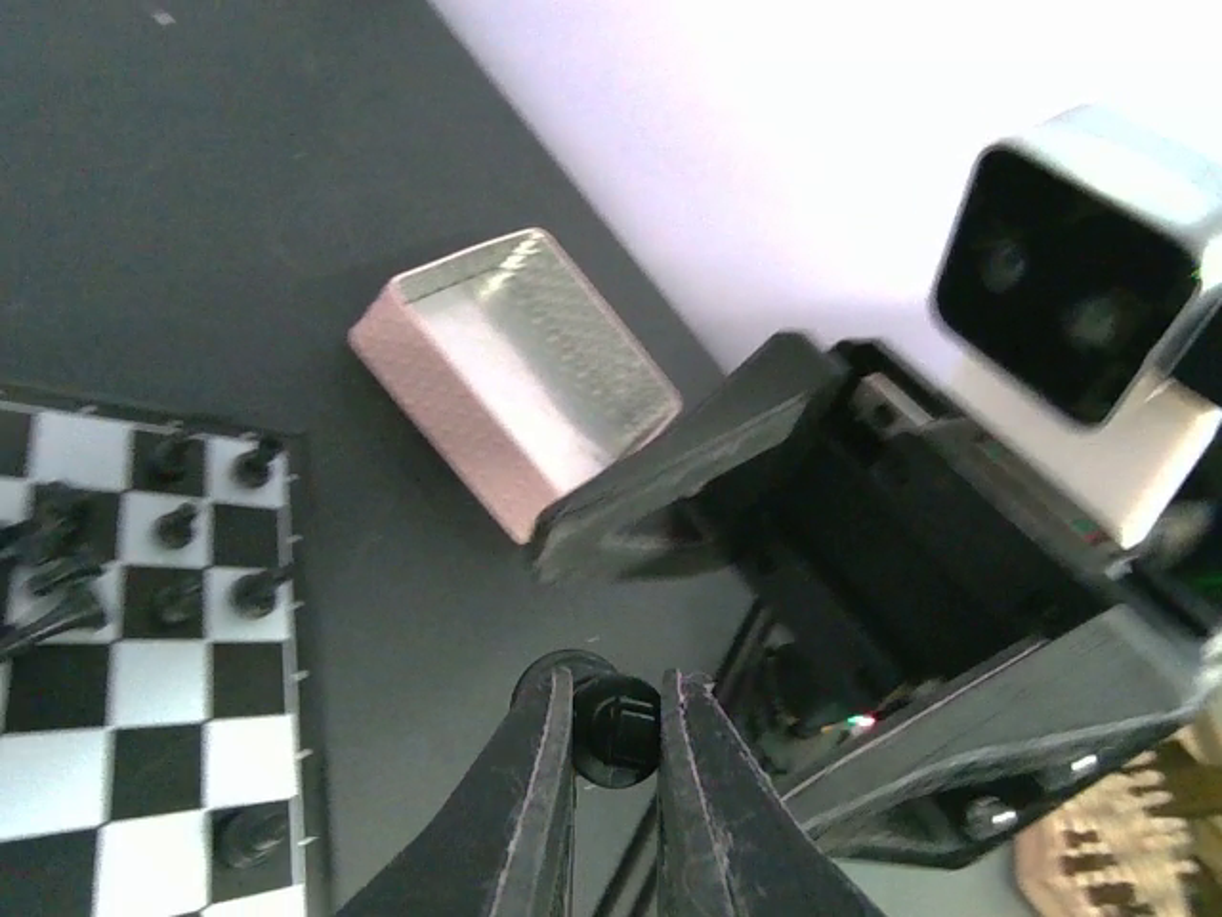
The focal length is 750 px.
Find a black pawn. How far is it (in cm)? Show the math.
Pixel: (252, 467)
Opposite edges: (244, 486), (266, 435)
Size in the image = √((266 − 244)² + (486 − 435)²) = 56 px
Physical size ≈ 2.5 cm
Distance from the camera = focal length × physical size ÷ size in the image = 750 × 2.5 ÷ 56 = 33.5 cm
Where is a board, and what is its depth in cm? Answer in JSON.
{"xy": [149, 730], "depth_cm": 26.8}
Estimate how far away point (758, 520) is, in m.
0.19
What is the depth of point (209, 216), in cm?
41.6
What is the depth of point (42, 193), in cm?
35.7
